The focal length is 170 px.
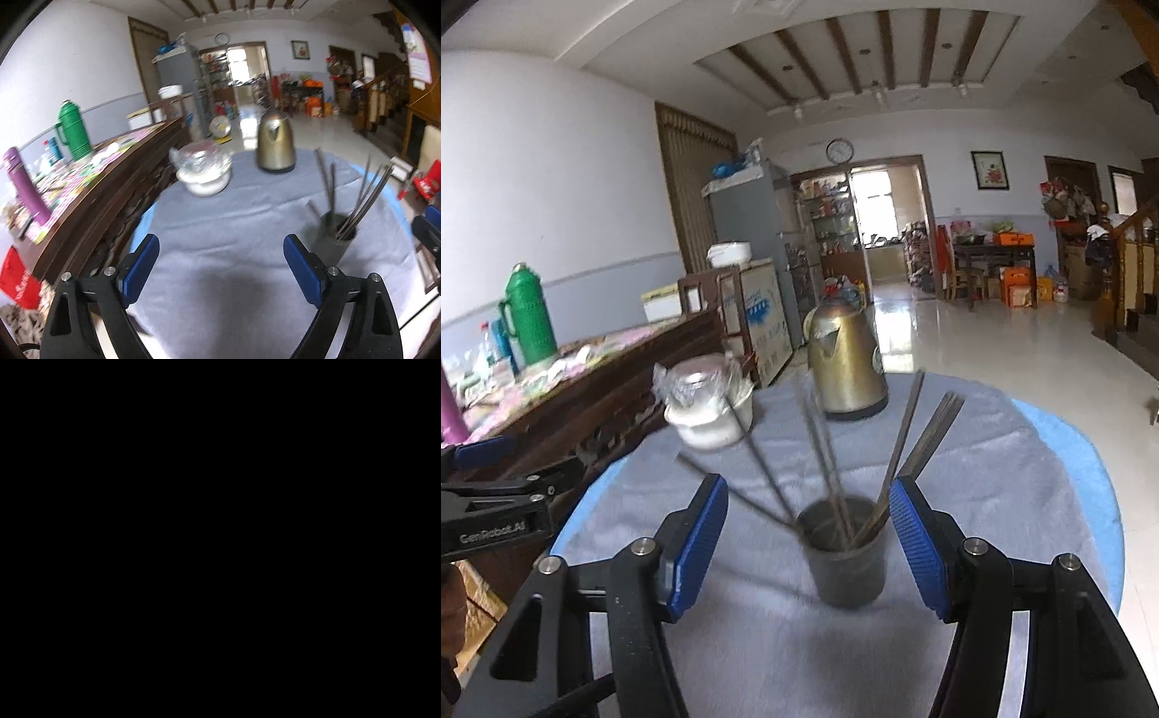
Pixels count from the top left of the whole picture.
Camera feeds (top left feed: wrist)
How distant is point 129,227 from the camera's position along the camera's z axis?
470mm

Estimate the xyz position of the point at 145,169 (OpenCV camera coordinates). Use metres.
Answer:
(-0.276, -0.041, 0.586)

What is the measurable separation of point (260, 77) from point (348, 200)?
465.4cm

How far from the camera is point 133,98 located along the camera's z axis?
1.868 m

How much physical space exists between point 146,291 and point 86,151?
68.3 centimetres

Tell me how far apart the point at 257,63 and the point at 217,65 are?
1095 mm

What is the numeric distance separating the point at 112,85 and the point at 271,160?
77.03 inches

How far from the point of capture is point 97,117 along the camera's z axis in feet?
4.201

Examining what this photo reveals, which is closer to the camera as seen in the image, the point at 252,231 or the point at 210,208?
the point at 252,231

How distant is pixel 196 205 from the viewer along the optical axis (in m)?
0.533

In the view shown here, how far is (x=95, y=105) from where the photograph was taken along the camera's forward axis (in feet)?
4.063

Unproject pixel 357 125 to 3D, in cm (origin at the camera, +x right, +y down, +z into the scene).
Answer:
(255.3, -106.3, 227.4)

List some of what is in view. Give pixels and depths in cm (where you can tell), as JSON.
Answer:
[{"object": "clear wrapped lid", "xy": [204, 171]}, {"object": "dark wooden sideboard", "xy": [115, 177], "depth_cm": 43.0}, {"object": "brass-coloured kettle", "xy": [276, 144], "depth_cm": 54.4}]

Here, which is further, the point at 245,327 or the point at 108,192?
the point at 108,192

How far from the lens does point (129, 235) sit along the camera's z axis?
0.458 meters

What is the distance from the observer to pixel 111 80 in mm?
1421

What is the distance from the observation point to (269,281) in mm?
283

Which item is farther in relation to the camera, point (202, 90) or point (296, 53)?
point (296, 53)
